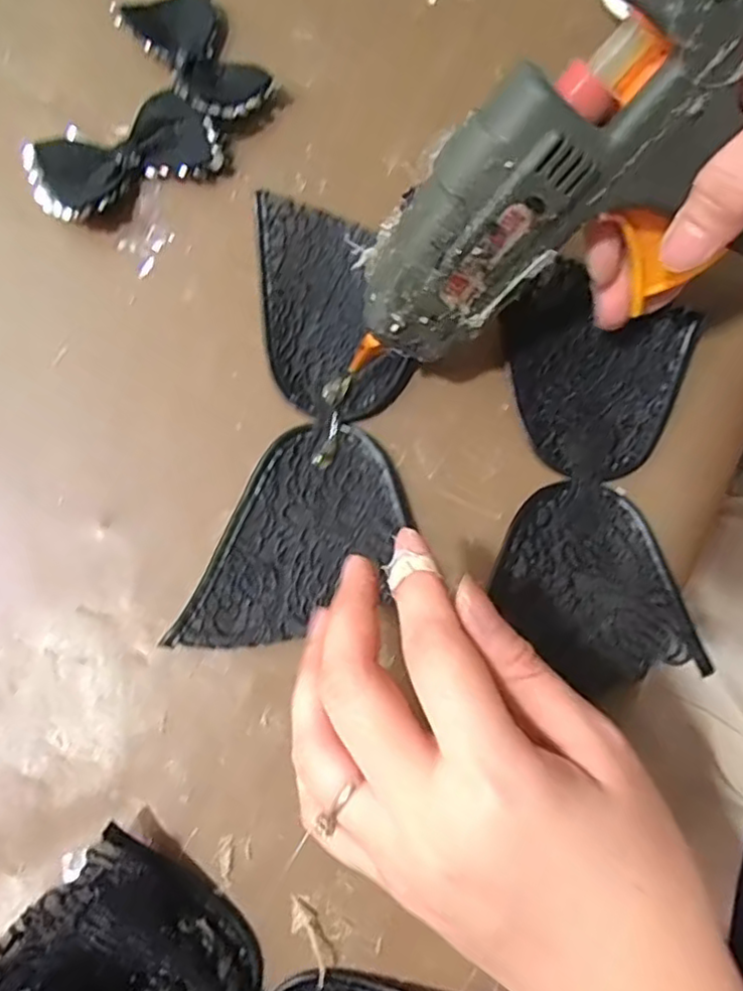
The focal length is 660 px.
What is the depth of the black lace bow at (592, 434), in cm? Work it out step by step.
Opposite edges: (577, 263), (592, 700)
Real size ≈ 19.5 cm
Size in pixels = √((592 - 577)² + (700 - 263)²) = 437 px
Distance from the camera = focal length · real size / size in pixels = 660 · 19.5 / 437 = 29.5 cm
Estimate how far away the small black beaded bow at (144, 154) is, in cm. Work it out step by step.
Opposite edges: (31, 192), (219, 128)
Real size ≈ 10.1 cm
Size in pixels = √((219 - 31)² + (192 - 128)²) = 199 px
Distance from the camera = focal length · real size / size in pixels = 660 · 10.1 / 199 = 33.5 cm
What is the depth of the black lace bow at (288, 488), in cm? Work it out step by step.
Opposite edges: (356, 222), (264, 646)
Real size ≈ 19.9 cm
Size in pixels = √((356 - 264)² + (646 - 222)²) = 434 px
Distance from the camera = focal length · real size / size in pixels = 660 · 19.9 / 434 = 30.3 cm
